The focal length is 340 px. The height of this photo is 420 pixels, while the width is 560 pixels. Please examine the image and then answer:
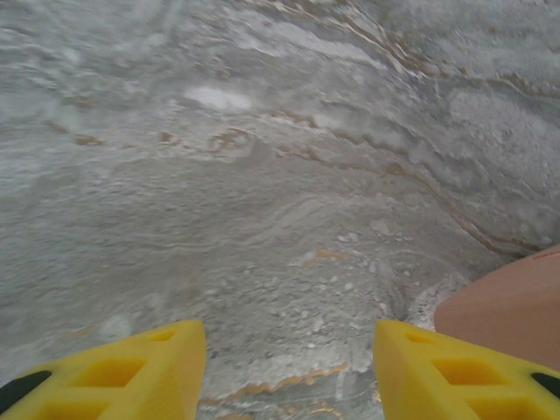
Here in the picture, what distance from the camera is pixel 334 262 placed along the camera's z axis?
0.530 ft

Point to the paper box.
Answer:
[515, 302]

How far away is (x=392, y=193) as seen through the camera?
0.587ft

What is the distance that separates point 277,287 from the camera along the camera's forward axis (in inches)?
6.00

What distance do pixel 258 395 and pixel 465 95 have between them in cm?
20.3

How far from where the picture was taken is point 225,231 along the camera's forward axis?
0.15 m

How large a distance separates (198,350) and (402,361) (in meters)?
0.05

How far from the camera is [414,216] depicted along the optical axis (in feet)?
0.58

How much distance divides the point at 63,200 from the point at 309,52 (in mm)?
145

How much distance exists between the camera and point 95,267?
13.9 cm

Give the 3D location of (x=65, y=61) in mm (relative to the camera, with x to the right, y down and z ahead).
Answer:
(-103, -70, 160)

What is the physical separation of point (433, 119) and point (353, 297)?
116 millimetres

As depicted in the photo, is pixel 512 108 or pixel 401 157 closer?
pixel 401 157

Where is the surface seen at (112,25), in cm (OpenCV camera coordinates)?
(-8.7, -9.3, 17.1)

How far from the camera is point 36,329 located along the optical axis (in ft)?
0.42

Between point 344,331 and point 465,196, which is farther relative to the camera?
point 465,196

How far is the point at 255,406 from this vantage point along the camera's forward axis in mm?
137

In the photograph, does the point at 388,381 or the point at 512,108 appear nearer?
the point at 388,381
